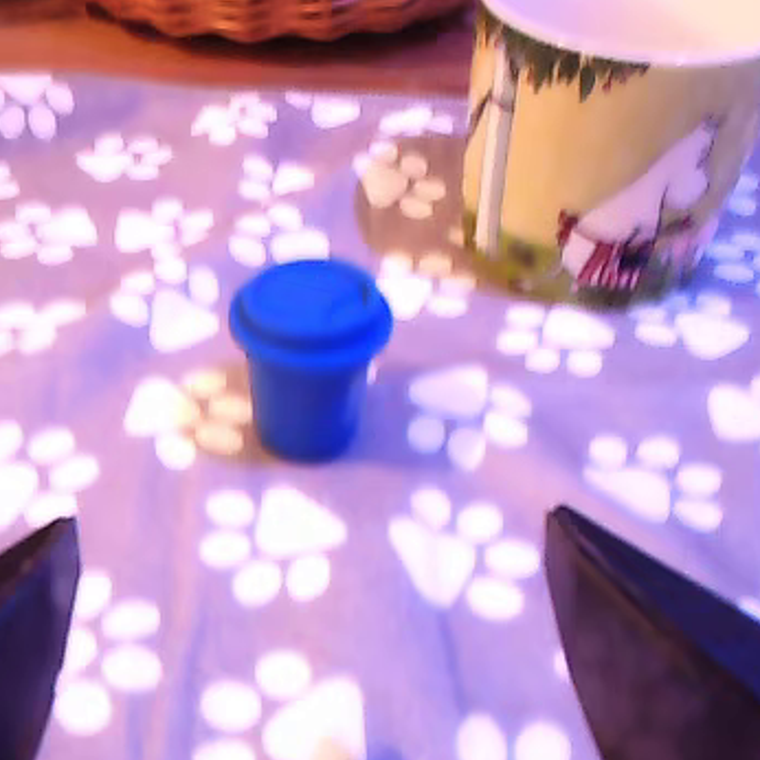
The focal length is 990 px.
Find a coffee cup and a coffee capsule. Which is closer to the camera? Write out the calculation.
Coffee cup: pixel (624, 115), depth ≈ 24.1 cm
Coffee capsule: pixel (313, 354), depth ≈ 20.8 cm
Comparison: 20.8 < 24.1
Closer to the camera: coffee capsule
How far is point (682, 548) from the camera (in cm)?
21.3
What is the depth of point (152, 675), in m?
0.19
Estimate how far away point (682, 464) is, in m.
0.23
